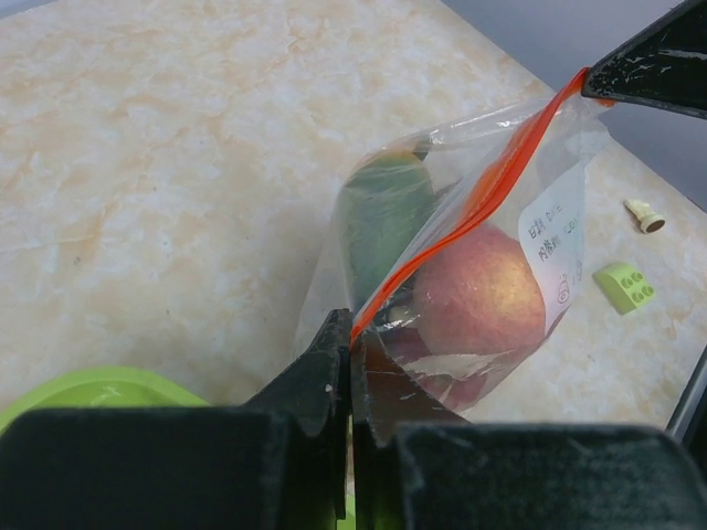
is the camera less than 80 centimetres away from pixel (169,349)
Yes or no?
Answer:
Yes.
Depth estimate for pixel (677,281), please. No need to be exact.
Answer:
51 centimetres.
What's the range from the camera to pixel (46,226)? No need to be exact.
Answer:
37 centimetres.
Which is closer to the camera if you compare pixel (547,75) and pixel (613,171)?
Answer:
Pixel (613,171).
What's the z-distance of pixel (10,241) from the camera? No need to be exact.
Answer:
36 centimetres.
For this image, determine the depth of pixel (170,345). No need to be exact.
Answer:
35 centimetres.
Determine the distance from pixel (613,171) to pixel (10,241). No need to be exact.
Answer:
61 centimetres.
